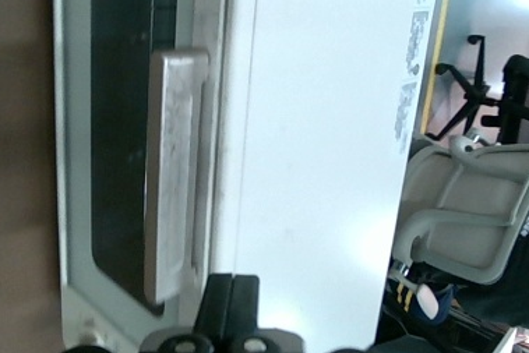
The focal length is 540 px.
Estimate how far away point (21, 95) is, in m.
0.39
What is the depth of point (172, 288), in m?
0.29
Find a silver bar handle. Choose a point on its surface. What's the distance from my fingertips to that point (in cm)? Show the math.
Where the fingertips would meet: pixel (240, 296), depth ~ 15.5 cm
Silver bar handle: pixel (173, 173), depth ~ 26.9 cm
Ahead = object depth - fingertip depth = 26.9 - 15.5 = 11.4 cm
Right of the fingertips ~ -4.1 cm
Down from the fingertips ~ -2.2 cm
Straight-line distance = sqrt(ahead**2 + right**2 + down**2) = sqrt(11.4**2 + (-4.1)**2 + (-2.2)**2) = 12.3 cm
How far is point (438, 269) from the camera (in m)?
1.52
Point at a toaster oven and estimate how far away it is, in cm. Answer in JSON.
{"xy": [310, 96], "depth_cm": 30.8}
